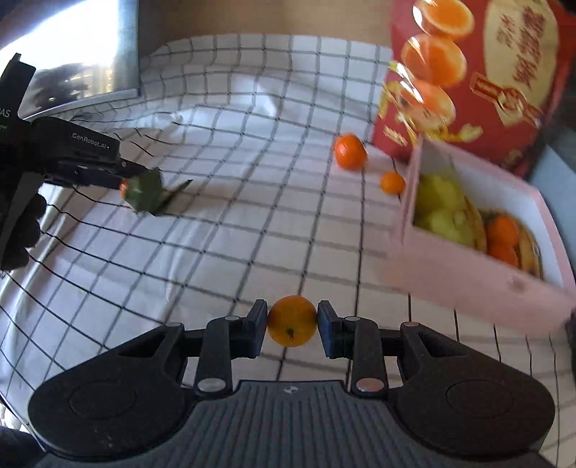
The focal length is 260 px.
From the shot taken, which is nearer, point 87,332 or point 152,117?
point 87,332

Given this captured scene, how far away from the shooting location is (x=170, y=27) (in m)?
0.350

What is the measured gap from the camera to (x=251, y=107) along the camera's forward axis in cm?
37.4

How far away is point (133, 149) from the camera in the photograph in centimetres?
34.5

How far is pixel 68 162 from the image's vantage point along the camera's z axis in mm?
158

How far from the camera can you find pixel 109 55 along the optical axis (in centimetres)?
27.8

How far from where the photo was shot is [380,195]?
0.995ft

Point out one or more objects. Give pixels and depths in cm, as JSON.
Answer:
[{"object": "open pale pink rectangular box", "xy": [468, 273], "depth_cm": 16.9}, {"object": "small yellow-orange round citrus fruit", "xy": [292, 320], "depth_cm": 12.4}, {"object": "smaller orange kumquat-sized fruit", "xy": [392, 181], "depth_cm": 29.3}, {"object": "medium orange mandarin", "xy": [350, 151], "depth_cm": 30.9}]

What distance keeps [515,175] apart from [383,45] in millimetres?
284

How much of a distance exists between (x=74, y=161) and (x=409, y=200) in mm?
277

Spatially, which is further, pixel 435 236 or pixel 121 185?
pixel 121 185

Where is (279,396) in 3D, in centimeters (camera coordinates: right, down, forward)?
(-0.2, 3.4, 5.3)

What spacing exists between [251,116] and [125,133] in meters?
0.210

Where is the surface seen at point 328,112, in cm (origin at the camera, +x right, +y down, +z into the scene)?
(5.9, -20.1, 37.9)

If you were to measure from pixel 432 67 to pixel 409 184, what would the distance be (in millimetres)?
181

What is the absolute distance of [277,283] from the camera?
212 millimetres

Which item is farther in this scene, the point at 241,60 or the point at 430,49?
the point at 241,60

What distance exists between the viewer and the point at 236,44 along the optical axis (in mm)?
370
